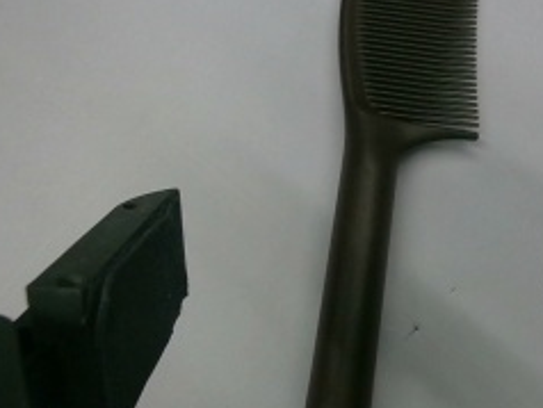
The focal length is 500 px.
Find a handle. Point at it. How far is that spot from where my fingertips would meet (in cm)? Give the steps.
Where the fingertips would meet: at (364, 215), depth: about 11.2 cm
Handle: at (347, 336), depth: about 14.4 cm
Ahead = object depth - fingertip depth = 14.4 - 11.2 = 3.2 cm
Right of the fingertips: about -0.2 cm
Down from the fingertips: about 3.7 cm
Total distance = sqrt(ahead^2 + right^2 + down^2) = sqrt(3.2^2 + (-0.2)^2 + 3.7^2) = 4.9 cm
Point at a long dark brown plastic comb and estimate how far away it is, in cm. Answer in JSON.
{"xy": [409, 17], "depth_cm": 18.6}
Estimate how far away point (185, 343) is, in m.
0.164
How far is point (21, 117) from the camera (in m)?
0.195
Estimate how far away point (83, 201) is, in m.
0.182
